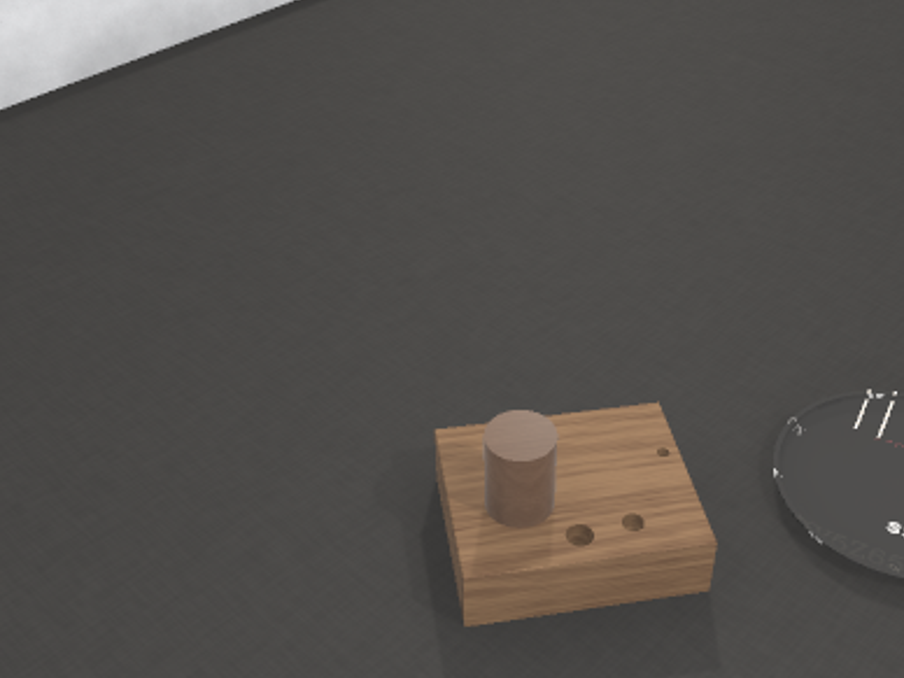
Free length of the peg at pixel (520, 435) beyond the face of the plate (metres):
0.05 meters
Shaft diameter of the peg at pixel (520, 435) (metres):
0.04 meters
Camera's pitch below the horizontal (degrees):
39 degrees
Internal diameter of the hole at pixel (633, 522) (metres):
0.01 meters
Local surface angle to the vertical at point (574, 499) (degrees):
90 degrees
